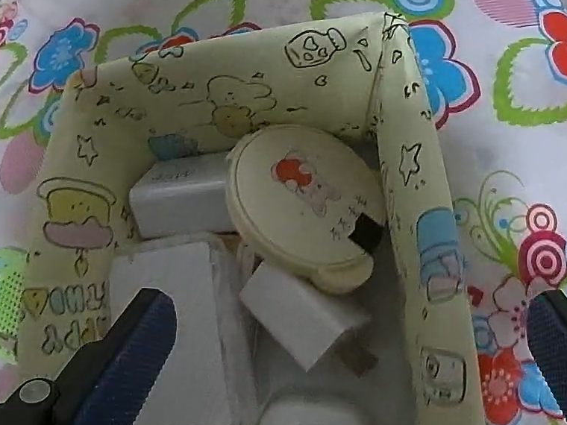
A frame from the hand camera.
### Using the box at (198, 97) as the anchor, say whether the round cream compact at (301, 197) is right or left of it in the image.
right

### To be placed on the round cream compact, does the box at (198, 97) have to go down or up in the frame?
down

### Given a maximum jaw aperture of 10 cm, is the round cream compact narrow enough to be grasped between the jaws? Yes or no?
Yes.

